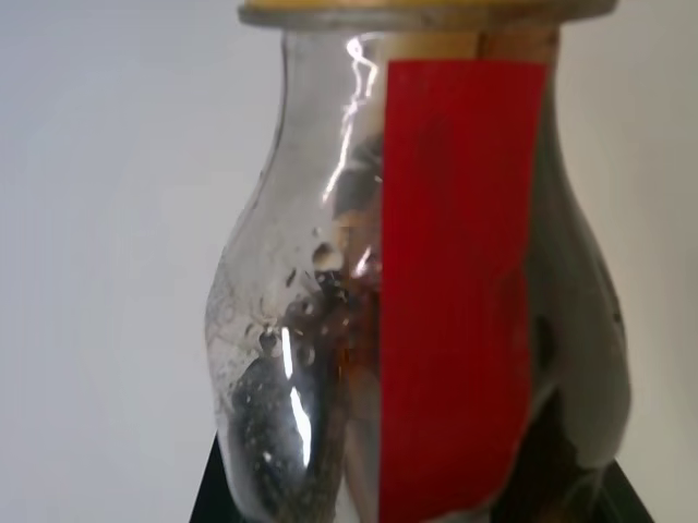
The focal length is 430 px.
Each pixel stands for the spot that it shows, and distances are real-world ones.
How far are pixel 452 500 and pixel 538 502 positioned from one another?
0.014m

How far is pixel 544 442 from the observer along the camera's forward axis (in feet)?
0.288

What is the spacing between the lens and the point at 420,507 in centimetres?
7.2

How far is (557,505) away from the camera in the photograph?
66 millimetres

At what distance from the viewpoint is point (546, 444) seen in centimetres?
8.7

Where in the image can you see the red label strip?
[457, 274]

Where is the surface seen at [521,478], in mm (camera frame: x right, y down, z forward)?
(29, 36, 72)

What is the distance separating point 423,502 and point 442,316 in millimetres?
72

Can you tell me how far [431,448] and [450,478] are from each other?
18 mm

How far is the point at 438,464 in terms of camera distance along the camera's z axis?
3.40 inches

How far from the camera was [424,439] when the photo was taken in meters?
0.108

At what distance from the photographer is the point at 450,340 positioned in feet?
0.457

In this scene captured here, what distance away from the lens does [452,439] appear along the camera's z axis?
0.104 metres

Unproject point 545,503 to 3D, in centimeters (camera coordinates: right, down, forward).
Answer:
(3.1, 3.7, 6.6)
